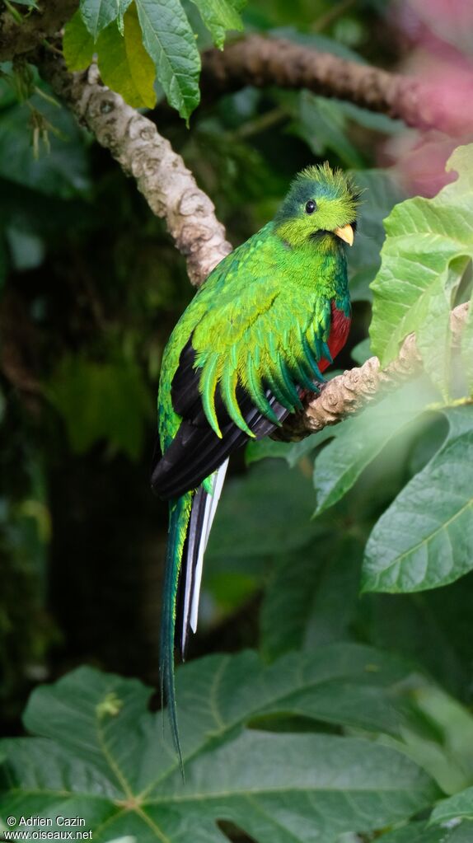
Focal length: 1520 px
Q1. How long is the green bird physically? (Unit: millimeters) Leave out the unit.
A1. 447

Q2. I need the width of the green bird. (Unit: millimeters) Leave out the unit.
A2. 110

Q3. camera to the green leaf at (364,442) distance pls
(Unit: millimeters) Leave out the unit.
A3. 1090

